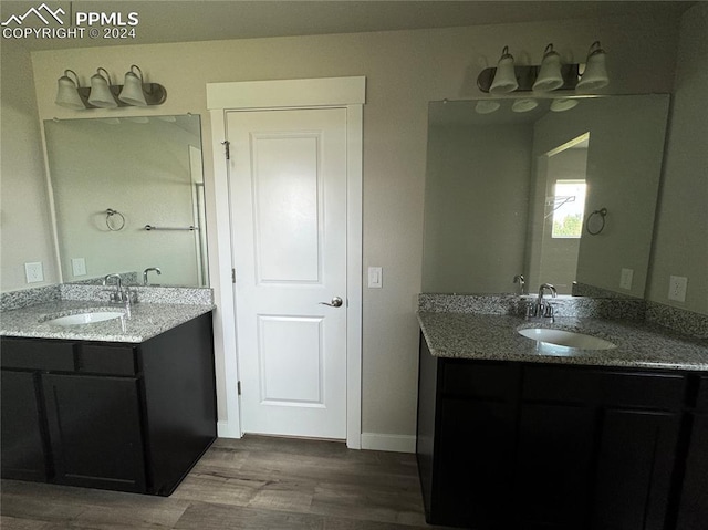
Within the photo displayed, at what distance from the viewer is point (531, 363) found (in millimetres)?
1201

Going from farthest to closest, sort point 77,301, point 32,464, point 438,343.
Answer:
1. point 77,301
2. point 32,464
3. point 438,343

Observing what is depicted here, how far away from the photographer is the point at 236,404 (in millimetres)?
2008

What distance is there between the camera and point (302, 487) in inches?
64.4

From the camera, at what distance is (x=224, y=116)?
177 centimetres

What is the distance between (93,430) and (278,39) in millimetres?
2295

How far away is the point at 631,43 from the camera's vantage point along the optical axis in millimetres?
1531

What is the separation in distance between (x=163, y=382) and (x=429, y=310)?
1522mm

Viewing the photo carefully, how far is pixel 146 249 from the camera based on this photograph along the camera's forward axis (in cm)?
198

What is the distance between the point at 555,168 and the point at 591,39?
0.66 metres

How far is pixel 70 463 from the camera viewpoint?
1.50 meters

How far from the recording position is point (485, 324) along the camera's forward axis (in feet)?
5.12

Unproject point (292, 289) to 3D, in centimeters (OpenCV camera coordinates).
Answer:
(-40, 16, 189)

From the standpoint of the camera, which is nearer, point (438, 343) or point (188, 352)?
point (438, 343)

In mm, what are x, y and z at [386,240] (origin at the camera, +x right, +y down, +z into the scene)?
(199, -148, 1786)

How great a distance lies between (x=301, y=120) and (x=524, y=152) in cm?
130

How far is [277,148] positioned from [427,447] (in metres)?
1.87

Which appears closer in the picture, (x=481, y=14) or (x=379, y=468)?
(x=481, y=14)

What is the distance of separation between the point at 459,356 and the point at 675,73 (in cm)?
188

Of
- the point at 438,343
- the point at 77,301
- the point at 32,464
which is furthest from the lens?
the point at 77,301

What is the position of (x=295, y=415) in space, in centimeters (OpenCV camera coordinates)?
(-40, 103, 200)

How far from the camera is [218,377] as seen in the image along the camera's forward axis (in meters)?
2.00

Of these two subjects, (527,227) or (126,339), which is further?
(527,227)
